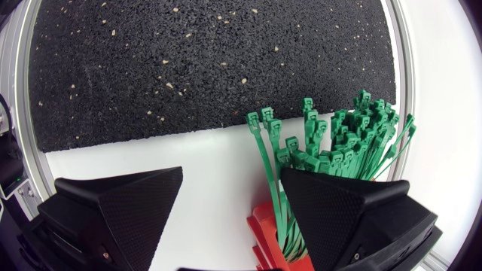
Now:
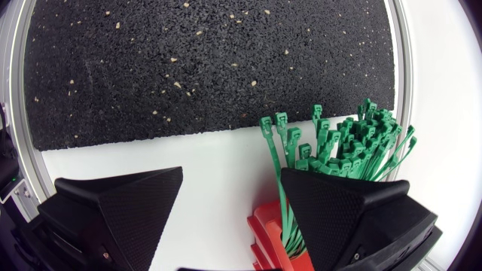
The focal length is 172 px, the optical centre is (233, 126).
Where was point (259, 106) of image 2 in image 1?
[251, 103]
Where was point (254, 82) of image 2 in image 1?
[244, 80]
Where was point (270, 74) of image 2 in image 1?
[261, 71]
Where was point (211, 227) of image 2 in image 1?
[210, 227]
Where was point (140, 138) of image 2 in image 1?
[136, 138]
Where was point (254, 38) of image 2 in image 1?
[242, 37]
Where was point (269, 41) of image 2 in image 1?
[257, 38]
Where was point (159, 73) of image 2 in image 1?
[152, 75]
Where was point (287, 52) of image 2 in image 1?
[277, 49]
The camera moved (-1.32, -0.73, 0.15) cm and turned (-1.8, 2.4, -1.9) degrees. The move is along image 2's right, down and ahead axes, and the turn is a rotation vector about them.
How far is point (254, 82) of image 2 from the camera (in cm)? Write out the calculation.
Same point in image 1: (244, 80)
Lens distortion: small
Without the rotation = (244, 80) rotated by (1.8, -2.4, 1.9) degrees = (238, 75)
Parallax in x = 238 - 254 = -16 px
Pixels from centre = 238 - 233 = 5 px
Depth = (focal length * move right - pixels from centre * move ahead) / parallax = (172 * (-1.32) - 5 * 0.15) / (-16) = (-227.04 - 0.75) / (-16) = -227.79 / (-16) = 14.2 cm
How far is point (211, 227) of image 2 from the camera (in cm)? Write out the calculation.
Same point in image 1: (210, 227)
Lens distortion: too large to triangulate
Depth by eye ~ 18.6 cm
